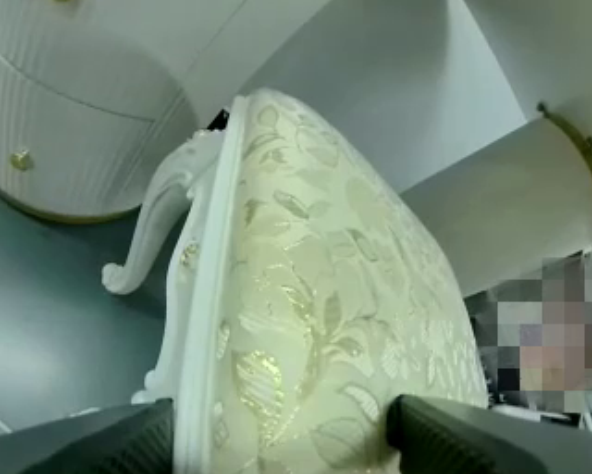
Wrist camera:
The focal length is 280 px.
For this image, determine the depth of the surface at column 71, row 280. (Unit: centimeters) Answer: 37.8
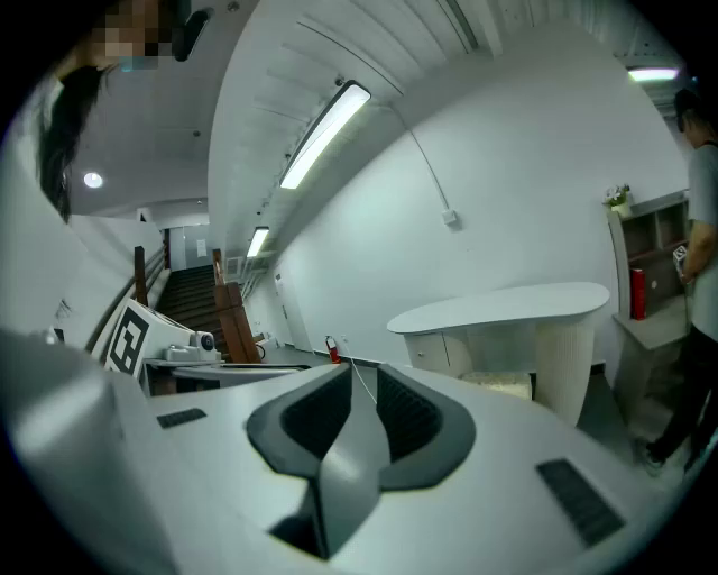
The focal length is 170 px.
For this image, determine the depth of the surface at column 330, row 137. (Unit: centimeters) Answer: 111.8
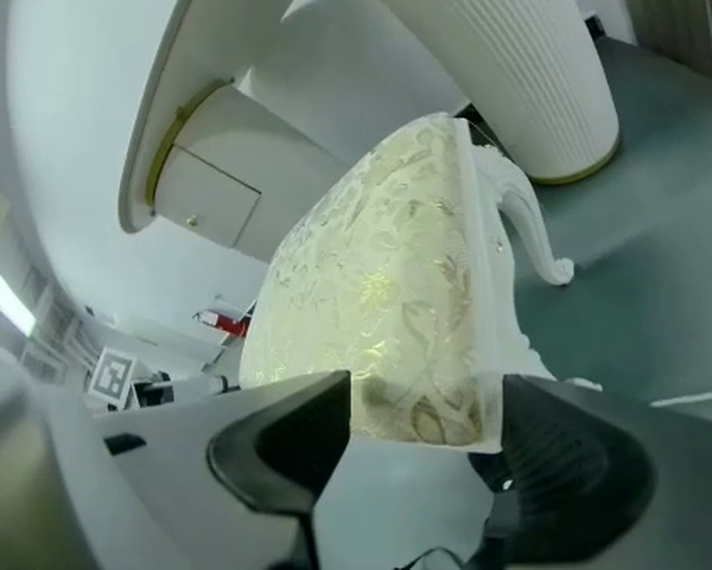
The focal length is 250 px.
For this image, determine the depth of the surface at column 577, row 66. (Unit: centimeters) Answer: 23.6
